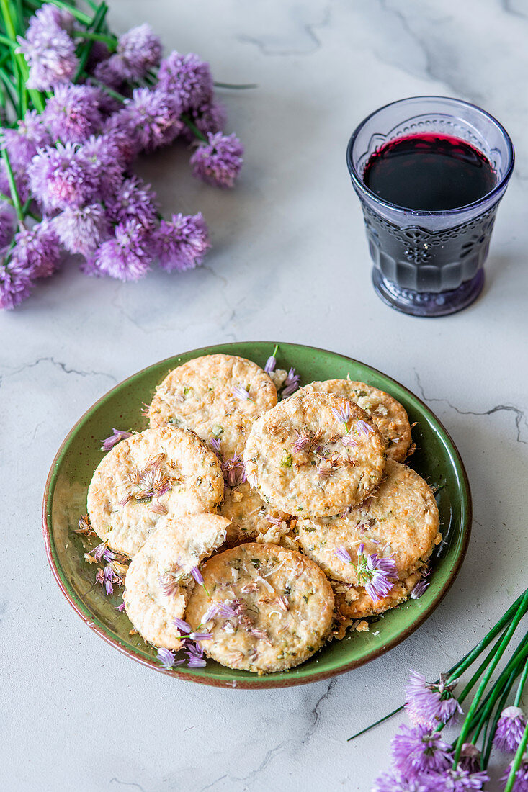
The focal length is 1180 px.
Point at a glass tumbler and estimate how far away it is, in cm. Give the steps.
Location: (428, 237)
Edge pixels: (426, 315), (433, 96)
Span in pixels = sqrt((433 - 426)^2 + (315 - 96)^2) = 219 px
True span ≈ 11.7 cm
Depth = focal length * true span / span in pixels = 1180 * 11.7 / 219 = 63.0 cm
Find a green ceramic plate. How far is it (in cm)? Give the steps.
Location: (128, 417)
Edge pixels: (42, 513), (467, 519)
Span in pixels = sqrt((467 - 42)^2 + (519 - 513)^2) = 425 px
True span ≈ 20.2 cm
Depth = focal length * true span / span in pixels = 1180 * 20.2 / 425 = 56.1 cm
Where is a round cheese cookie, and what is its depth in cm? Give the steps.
Location: (261, 608)
Edge pixels: (189, 603), (331, 611)
Span in pixels = sqrt((331 - 189)^2 + (611 - 603)^2) = 142 px
True span ≈ 6.3 cm
Depth = focal length * true span / span in pixels = 1180 * 6.3 / 142 = 52.4 cm
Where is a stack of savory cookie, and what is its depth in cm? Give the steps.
Location: (264, 513)
Edge pixels: (91, 520), (435, 504)
Span in pixels = sqrt((435 - 91)^2 + (520 - 504)^2) = 344 px
True span ≈ 15.7 cm
Depth = focal length * true span / span in pixels = 1180 * 15.7 / 344 = 53.9 cm
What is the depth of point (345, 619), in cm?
53.1
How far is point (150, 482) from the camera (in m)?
0.55
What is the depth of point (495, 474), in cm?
60.8
